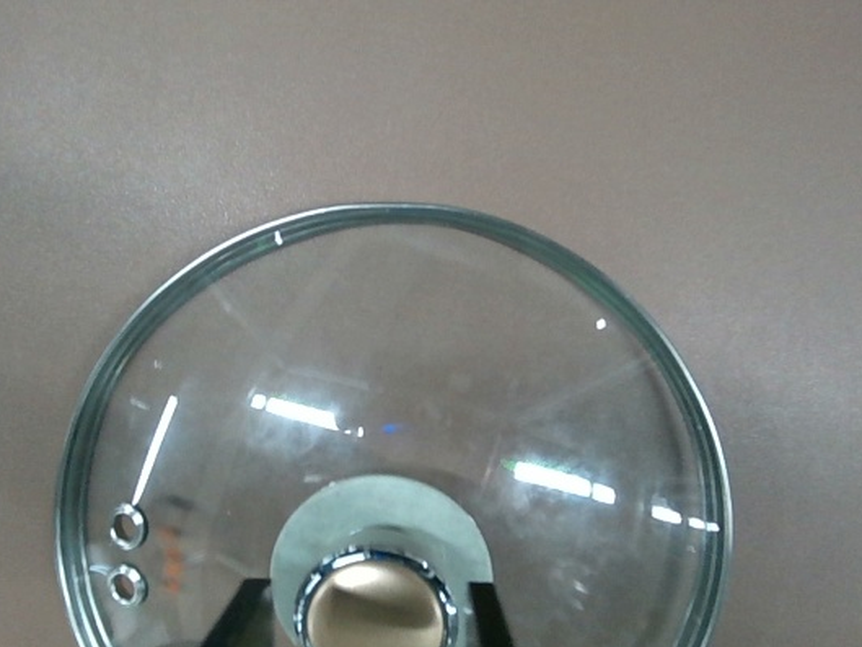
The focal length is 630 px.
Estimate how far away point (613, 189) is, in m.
0.217
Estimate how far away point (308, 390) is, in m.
0.220
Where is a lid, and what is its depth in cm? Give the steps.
Position in the image: (382, 406)
Edge pixels: (69, 612), (686, 371)
Span in the image = √((686 - 69)² + (612 - 371)²) = 662 px
Real span ≈ 23.7 cm
Distance from the camera = focal length · real span / span in the image = 630 · 23.7 / 662 = 22.6 cm
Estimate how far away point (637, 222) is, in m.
0.219
